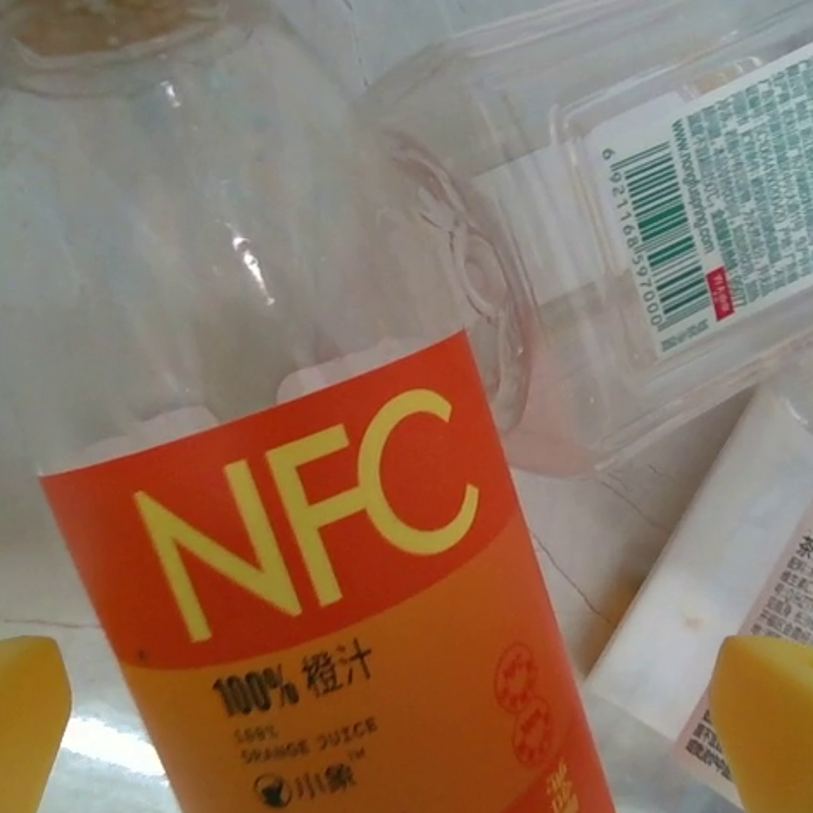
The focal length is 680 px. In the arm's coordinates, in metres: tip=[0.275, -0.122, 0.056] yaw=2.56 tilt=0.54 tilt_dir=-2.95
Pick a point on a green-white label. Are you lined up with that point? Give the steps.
Green-white label: pixel (805, 168)
Spot straight below the gripper: (389, 672)
Error right in the image: about 0.048 m
Error up in the image: about 0.066 m
Image right, in the arm's axes = (cos(yaw), sin(yaw)) = (cos(2.56), sin(2.56)) = (-0.836, 0.549)
Image up, in the arm's axes = (-sin(yaw), cos(yaw)) = (-0.549, -0.836)
Move = error right * image right + error up * image up = 0.048 * (-0.836, 0.549) + 0.066 * (-0.549, -0.836) = (-0.076, -0.029) m
New position = tip + move = (0.275, -0.122) + (-0.076, -0.029) = (0.199, -0.151) m
Distance to move = sqrt((-0.076)^2 + (-0.029)^2) = 0.081 m
Lined up (within 0.02 m)? 0.081 >= 0.02, so no
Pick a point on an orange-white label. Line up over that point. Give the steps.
Orange-white label: pixel (311, 570)
Spot straight below the gripper: (389, 672)
Error right in the image: about -0.016 m
Error up in the image: about 0.023 m
Image right, in the arm's axes = (cos(yaw), sin(yaw)) = (cos(2.56), sin(2.56)) = (-0.836, 0.549)
Image up, in the arm's axes = (-sin(yaw), cos(yaw)) = (-0.549, -0.836)
Move = error right * image right + error up * image up = -0.016 * (-0.836, 0.549) + 0.023 * (-0.549, -0.836) = (0.001, -0.028) m
New position = tip + move = (0.275, -0.122) + (0.001, -0.028) = (0.276, -0.150) m
Distance to move = sqrt(0.001^2 + (-0.028)^2) = 0.028 m
Lined up before moving (within 0.02 m)? 0.028 >= 0.02, so no
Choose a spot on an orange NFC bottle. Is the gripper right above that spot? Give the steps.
Orange NFC bottle: pixel (264, 318)
Spot straight below the gripper: (389, 672)
Error right in the image: about -0.006 m
Error up in the image: about 0.050 m
Image right, in the arm's axes = (cos(yaw), sin(yaw)) = (cos(2.56), sin(2.56)) = (-0.836, 0.549)
Image up, in the arm's axes = (-sin(yaw), cos(yaw)) = (-0.549, -0.836)
Move = error right * image right + error up * image up = -0.006 * (-0.836, 0.549) + 0.050 * (-0.549, -0.836) = (-0.022, -0.045) m
New position = tip + move = (0.275, -0.122) + (-0.022, -0.045) = (0.253, -0.167) m
Distance to move = sqrt((-0.022)^2 + (-0.045)^2) = 0.050 m
Lined up (within 0.02 m)? 0.050 >= 0.02, so no
